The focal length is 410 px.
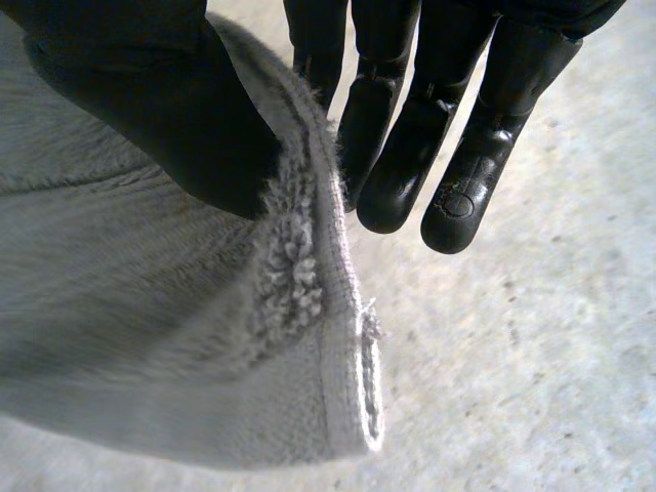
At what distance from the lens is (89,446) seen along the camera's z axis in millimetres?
471

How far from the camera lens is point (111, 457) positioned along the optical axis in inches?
18.65

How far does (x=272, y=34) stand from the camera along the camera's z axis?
23.46 inches

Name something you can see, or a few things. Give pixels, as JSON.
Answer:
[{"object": "towel", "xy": [206, 339]}]

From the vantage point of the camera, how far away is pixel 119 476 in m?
0.473

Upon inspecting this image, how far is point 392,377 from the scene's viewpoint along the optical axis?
21.52 inches

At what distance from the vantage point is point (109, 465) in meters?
0.472
